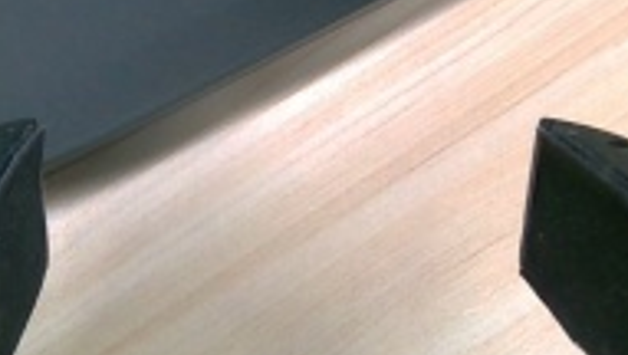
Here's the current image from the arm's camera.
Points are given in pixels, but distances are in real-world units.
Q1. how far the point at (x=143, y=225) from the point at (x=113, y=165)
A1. 0.6 in

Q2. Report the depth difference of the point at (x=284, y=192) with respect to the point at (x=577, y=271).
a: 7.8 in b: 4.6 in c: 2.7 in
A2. c

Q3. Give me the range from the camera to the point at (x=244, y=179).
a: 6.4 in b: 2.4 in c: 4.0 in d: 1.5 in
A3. a

